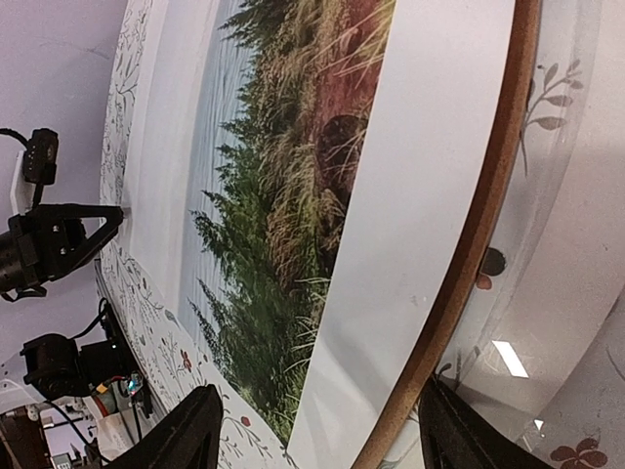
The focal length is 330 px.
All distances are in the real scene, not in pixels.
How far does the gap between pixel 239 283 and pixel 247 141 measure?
0.066 metres

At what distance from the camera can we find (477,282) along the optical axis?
0.271 ft

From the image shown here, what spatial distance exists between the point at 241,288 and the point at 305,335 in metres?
0.045

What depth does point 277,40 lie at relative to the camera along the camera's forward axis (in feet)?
0.404

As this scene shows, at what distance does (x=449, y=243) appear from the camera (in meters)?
0.080

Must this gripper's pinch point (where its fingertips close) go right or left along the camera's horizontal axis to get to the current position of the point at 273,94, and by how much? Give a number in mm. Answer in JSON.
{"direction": "left", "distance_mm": 18}

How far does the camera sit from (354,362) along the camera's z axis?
106mm

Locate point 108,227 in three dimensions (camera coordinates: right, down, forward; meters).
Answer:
(-0.186, -0.005, 0.263)

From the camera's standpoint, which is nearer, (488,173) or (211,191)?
(488,173)

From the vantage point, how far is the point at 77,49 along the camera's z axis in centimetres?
36.8

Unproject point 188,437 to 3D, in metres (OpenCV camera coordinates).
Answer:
(-0.032, 0.051, 0.069)

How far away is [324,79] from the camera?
10.6cm

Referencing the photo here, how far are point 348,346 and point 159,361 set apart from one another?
0.268 metres

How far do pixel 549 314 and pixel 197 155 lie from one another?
0.178 m

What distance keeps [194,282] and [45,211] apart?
175 millimetres

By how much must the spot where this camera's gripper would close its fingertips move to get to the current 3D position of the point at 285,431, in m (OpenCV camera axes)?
(-0.015, 0.044, 0.049)

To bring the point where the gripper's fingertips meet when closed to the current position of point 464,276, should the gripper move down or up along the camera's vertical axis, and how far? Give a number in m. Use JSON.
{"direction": "up", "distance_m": 0.041}

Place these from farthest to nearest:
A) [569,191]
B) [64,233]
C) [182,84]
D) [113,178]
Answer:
[113,178]
[64,233]
[182,84]
[569,191]

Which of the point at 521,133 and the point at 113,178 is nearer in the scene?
the point at 521,133

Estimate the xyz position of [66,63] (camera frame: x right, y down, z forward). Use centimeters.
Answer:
(-38.0, -25.9, 36.7)

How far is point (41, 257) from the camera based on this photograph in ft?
0.742

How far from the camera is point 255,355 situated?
153 millimetres

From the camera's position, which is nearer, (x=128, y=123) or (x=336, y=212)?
(x=336, y=212)

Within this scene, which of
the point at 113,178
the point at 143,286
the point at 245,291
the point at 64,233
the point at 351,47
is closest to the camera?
the point at 351,47

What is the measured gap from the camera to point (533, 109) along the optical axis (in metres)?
0.066

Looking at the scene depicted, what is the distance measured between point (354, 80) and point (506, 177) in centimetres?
5.4

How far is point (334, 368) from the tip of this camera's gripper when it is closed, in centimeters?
2.1
